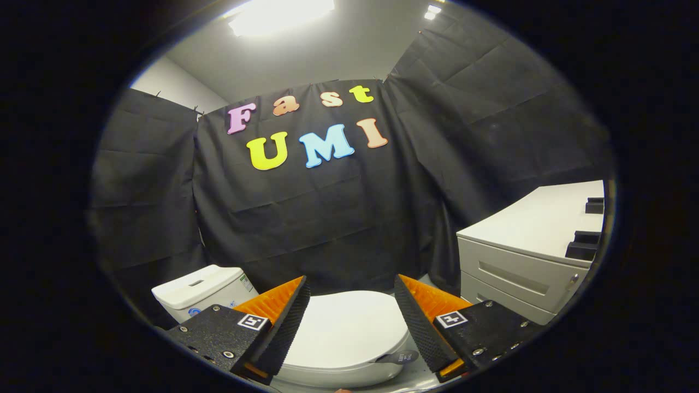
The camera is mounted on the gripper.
Q: Estimate depth: the closed toilet lid at (x=344, y=330).
A: around 1.1 feet
Q: Which of the point at (x=487, y=239) or the point at (x=386, y=179) is the shorter distance from the camera?
A: the point at (x=487, y=239)
Q: From this vantage point, how far off is the point at (x=354, y=153)?
A: around 4.1 feet
Q: Let me know the depth of the point at (x=260, y=139).
A: around 3.8 feet
